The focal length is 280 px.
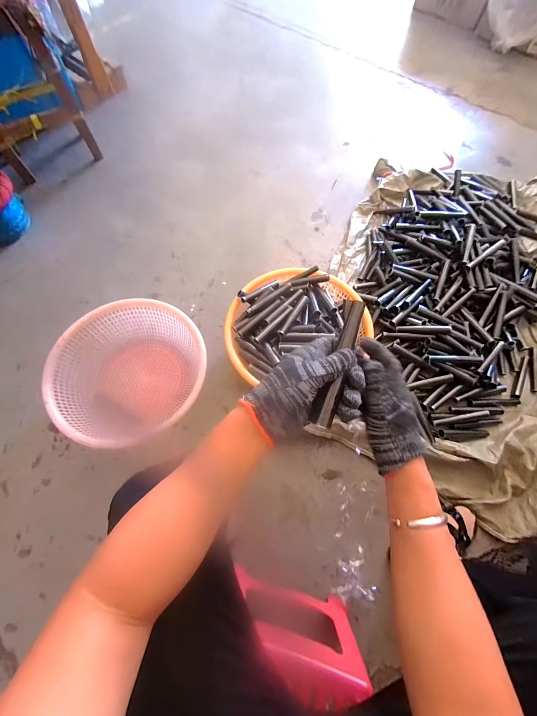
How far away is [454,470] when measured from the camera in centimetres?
73.7

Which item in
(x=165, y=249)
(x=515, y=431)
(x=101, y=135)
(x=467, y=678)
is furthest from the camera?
(x=101, y=135)

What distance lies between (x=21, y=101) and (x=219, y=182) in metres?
0.76

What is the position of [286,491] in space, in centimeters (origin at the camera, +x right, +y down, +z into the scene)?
(4.8, 35.3, 75.0)

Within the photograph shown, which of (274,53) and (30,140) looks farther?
(274,53)

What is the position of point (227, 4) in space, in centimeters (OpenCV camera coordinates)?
(-23.1, -199.7, 160.3)

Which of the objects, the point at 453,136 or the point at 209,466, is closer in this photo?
the point at 209,466

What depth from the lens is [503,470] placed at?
2.409ft

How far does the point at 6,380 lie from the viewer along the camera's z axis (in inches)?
32.82

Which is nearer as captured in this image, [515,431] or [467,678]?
[467,678]

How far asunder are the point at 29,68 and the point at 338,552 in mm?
1978

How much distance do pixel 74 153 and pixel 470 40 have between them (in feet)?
7.20

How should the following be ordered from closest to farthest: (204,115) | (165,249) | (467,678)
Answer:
1. (467,678)
2. (165,249)
3. (204,115)

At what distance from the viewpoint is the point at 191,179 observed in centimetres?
118.5

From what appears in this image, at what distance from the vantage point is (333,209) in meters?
1.12

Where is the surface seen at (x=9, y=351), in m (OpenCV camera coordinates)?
(-0.789, -0.020, 0.865)

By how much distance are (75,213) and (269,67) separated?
4.118ft

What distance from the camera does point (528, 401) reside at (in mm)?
828

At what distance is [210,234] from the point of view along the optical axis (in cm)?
107.9

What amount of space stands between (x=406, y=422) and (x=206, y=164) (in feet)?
4.46

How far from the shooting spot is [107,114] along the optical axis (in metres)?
1.22

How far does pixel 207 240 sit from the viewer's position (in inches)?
41.80

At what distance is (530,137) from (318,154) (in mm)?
898
